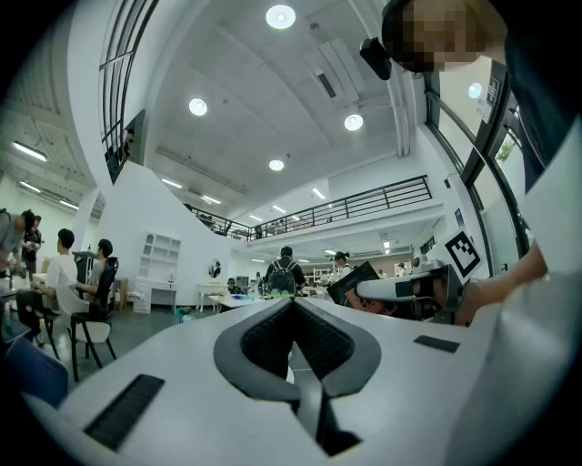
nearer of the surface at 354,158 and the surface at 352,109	the surface at 352,109
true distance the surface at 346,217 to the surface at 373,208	1.05 m
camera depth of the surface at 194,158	5.86 m
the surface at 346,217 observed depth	5.07 m
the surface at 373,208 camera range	4.64 m
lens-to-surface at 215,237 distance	4.91 m
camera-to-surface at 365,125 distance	4.38 m
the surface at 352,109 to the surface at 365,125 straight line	0.89 m
